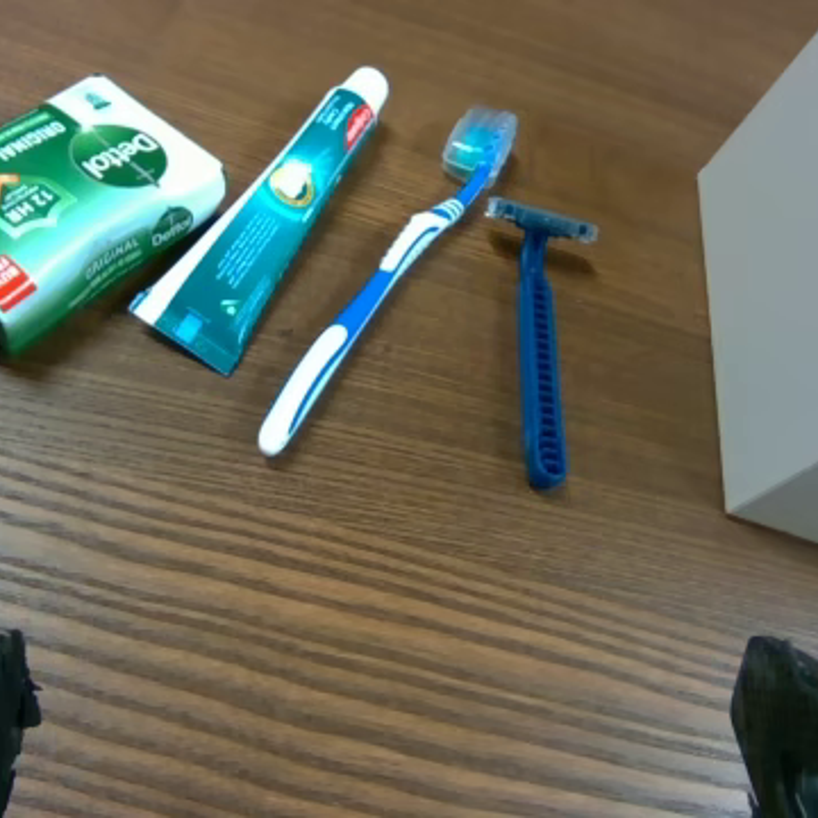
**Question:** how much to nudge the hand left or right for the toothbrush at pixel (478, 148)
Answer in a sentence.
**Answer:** The sideways correction needed to align the end effector with the toothbrush at pixel (478, 148) is 3.7 centimeters right.

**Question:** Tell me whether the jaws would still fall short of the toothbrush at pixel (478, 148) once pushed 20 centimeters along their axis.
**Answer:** Yes.

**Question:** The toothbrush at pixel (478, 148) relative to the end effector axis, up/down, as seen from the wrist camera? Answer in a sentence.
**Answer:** According to the wrist camera, the toothbrush at pixel (478, 148) sits relative to the claw's center line at 3.7 centimeters up.

